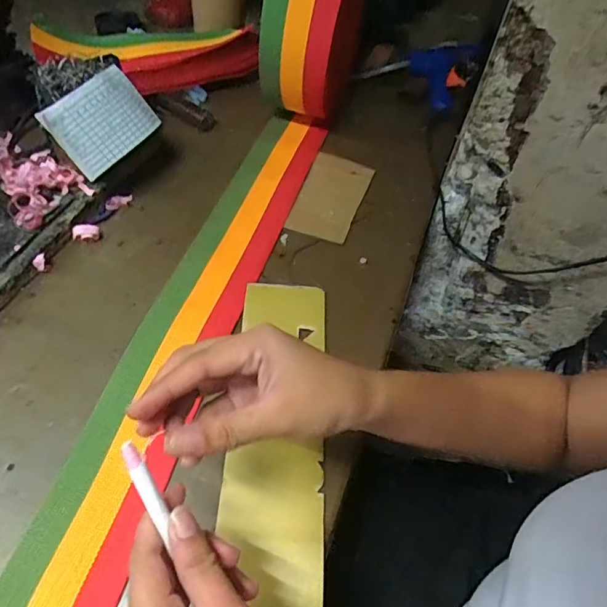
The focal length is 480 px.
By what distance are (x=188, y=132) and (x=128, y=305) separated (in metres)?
0.26

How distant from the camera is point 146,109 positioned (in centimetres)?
49.9

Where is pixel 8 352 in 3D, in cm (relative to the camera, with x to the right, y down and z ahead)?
(-25.5, 4.2, 41.2)

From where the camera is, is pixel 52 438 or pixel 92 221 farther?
pixel 92 221

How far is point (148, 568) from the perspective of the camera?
22.2cm

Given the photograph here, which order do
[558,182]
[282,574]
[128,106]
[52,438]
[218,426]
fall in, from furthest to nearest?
[128,106] > [558,182] > [52,438] > [282,574] > [218,426]

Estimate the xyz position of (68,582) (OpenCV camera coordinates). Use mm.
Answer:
(-154, 183, 312)

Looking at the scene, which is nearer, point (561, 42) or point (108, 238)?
point (561, 42)

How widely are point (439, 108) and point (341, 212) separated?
217 mm

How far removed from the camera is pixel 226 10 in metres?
0.71

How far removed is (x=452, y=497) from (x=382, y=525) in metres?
0.07

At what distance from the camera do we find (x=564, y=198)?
418 mm

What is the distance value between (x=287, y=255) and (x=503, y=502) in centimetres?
32.2

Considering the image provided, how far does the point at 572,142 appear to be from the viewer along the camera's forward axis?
1.245 ft

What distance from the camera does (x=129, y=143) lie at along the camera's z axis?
485mm

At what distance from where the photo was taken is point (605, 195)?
40.3 cm

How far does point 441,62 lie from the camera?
0.68 metres

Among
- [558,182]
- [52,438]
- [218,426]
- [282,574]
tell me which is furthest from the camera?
[558,182]

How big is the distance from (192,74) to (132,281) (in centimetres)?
33.2

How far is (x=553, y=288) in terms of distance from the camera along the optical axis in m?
0.50

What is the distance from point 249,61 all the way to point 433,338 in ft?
1.41

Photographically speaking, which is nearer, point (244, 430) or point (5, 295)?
point (244, 430)

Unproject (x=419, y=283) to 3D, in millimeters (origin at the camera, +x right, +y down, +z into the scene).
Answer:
(149, -26, 613)
